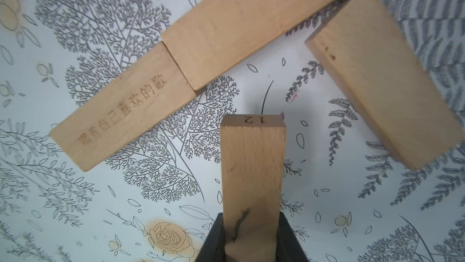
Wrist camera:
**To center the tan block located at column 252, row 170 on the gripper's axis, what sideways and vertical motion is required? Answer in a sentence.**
Getting the TCP in line with the tan block located at column 252, row 170 takes 1 millimeter to the right and 40 millimeters up.

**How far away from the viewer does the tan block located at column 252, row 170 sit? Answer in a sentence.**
In camera coordinates, the tan block located at column 252, row 170 has a depth of 70 millimeters.

